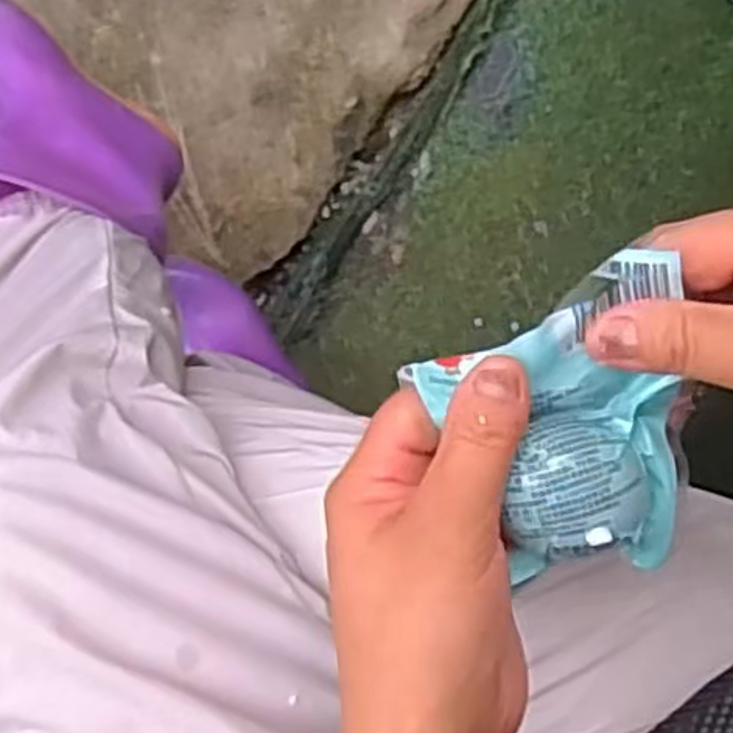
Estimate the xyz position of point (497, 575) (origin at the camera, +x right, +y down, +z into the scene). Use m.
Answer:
(0.036, 0.057, 0.282)

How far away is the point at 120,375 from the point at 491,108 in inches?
24.23

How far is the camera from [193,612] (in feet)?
1.294

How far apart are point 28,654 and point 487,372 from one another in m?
0.209

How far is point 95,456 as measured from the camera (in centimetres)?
41.1

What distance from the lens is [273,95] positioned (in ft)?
3.141

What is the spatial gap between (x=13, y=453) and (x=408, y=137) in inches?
25.58

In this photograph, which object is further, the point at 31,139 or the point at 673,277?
the point at 31,139

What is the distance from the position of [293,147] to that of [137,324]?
1.729ft

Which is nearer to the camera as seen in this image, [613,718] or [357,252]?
[613,718]

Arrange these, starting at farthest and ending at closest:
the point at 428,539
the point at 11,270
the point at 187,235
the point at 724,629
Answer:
the point at 187,235
the point at 11,270
the point at 724,629
the point at 428,539

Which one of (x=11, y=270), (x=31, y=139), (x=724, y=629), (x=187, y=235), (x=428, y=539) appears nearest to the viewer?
(x=428, y=539)

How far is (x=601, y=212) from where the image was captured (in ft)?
3.154

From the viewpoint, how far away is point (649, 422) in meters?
0.308

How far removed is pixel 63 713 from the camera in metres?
0.374

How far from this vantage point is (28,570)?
381 millimetres

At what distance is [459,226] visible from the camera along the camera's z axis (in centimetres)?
98.9

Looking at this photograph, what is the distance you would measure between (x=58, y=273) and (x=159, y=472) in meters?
0.141

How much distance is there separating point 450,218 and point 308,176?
14.2 cm

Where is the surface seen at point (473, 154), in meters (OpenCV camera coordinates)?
(0.103, -0.202, 0.979)

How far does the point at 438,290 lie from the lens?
1000mm

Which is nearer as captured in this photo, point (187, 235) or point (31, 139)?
point (31, 139)

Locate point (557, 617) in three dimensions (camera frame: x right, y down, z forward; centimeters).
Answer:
(7.2, 9.4, 38.4)
